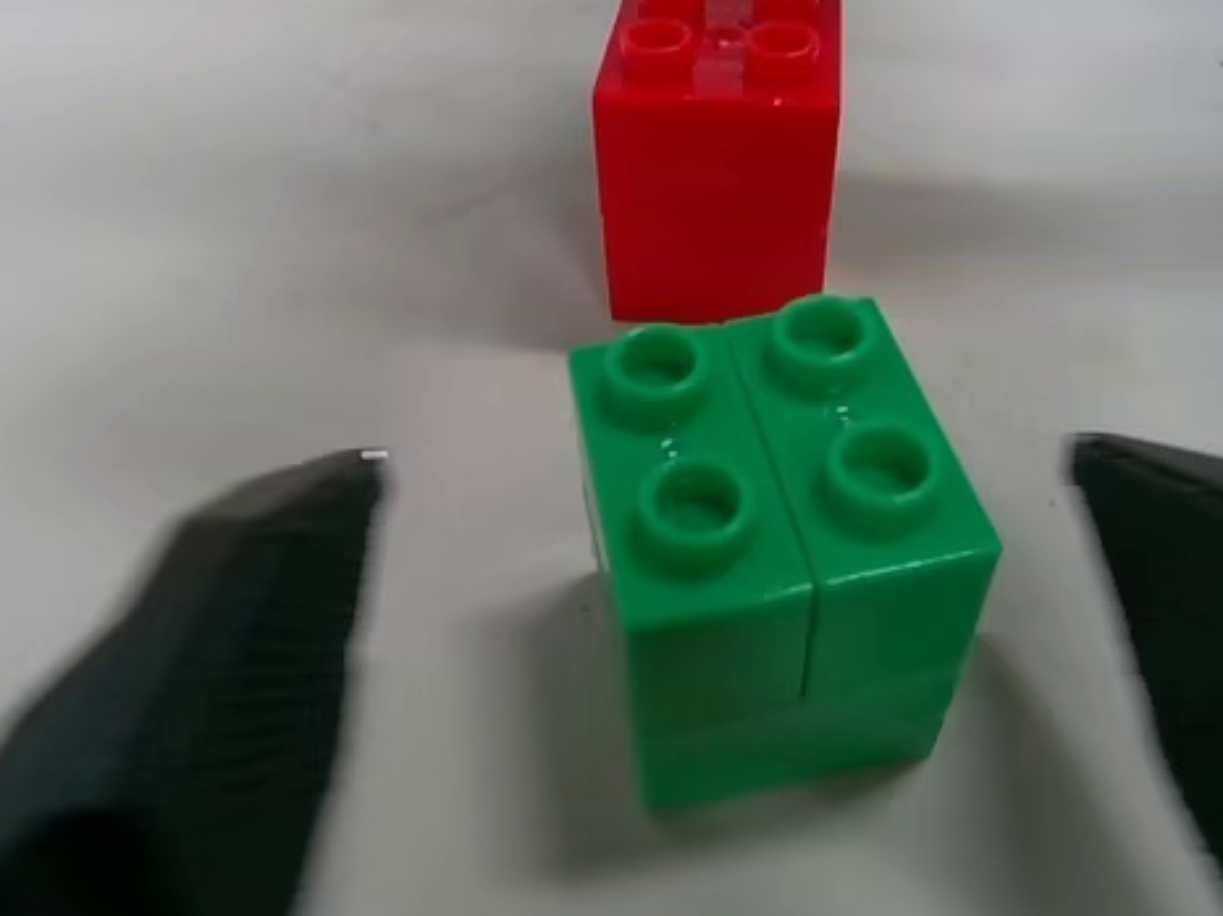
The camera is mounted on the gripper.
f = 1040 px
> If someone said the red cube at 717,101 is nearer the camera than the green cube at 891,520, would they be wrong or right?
Wrong
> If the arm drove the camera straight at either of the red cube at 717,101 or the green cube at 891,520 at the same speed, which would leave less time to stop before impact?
The green cube
